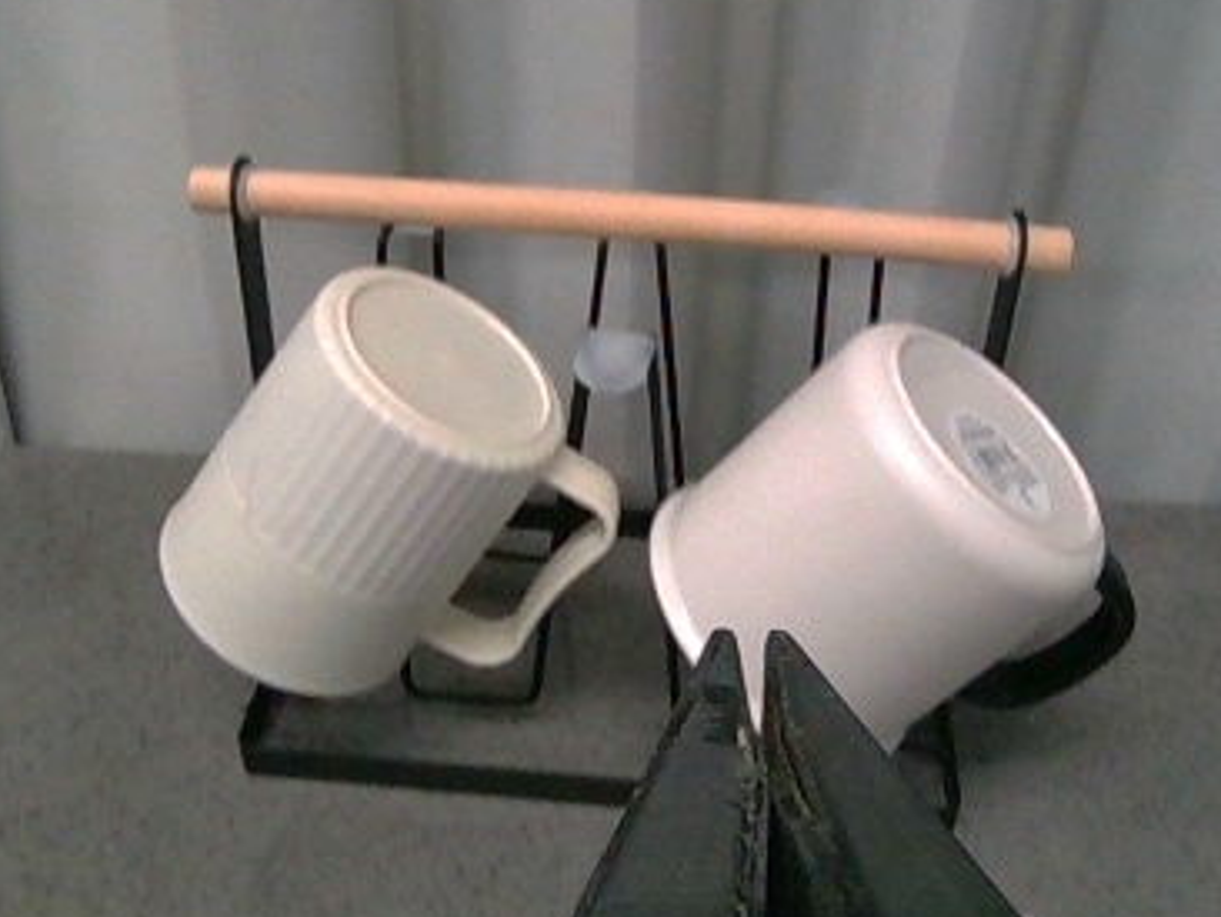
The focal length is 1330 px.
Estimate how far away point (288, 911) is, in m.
0.382
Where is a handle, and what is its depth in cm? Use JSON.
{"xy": [485, 641], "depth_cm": 40.1}
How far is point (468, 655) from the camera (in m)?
0.398
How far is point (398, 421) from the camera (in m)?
0.323
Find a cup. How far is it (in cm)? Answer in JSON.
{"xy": [395, 431], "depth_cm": 32.3}
